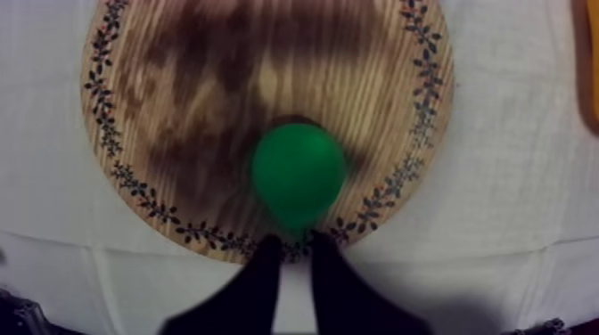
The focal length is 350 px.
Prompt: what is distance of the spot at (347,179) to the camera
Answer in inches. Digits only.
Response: 10.5

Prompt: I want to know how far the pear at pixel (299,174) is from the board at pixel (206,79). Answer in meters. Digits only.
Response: 0.106

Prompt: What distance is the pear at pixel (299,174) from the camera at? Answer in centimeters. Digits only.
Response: 22.5

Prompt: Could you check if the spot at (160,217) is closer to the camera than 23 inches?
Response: yes

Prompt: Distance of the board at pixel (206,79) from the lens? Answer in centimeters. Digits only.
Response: 25.3

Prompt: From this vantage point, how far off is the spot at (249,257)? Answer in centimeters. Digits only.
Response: 27.8

